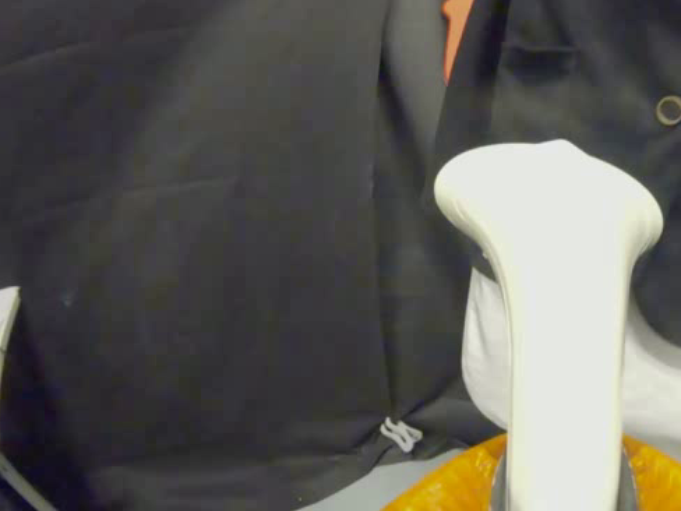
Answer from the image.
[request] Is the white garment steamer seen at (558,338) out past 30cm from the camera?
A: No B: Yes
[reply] A
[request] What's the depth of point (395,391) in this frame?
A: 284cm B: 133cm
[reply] B
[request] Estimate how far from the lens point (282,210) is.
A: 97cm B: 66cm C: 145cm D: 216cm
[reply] A
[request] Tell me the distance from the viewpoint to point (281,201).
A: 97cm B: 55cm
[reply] A
